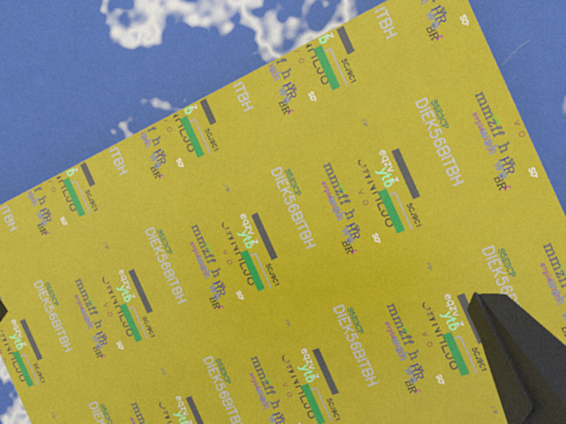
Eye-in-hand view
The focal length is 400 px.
Depth-wise, along the approach, pixel (x=378, y=142) lies in front of the fingers by 6.4 cm.
The horizontal offset in the image from the tool tip to pixel (x=378, y=142) is 4.2 cm right.
In the pointing direction, the distance still to close between the jaws and the book at (x=292, y=243) is 4.9 cm.
The left-right offset of the book at (x=292, y=243) with respect to the end effector is 1.4 cm right.
Taken left-right from the claw, pixel (x=408, y=399) is located 5.4 cm right.
In this image, the depth of pixel (x=344, y=53) is roughly 13.4 cm.
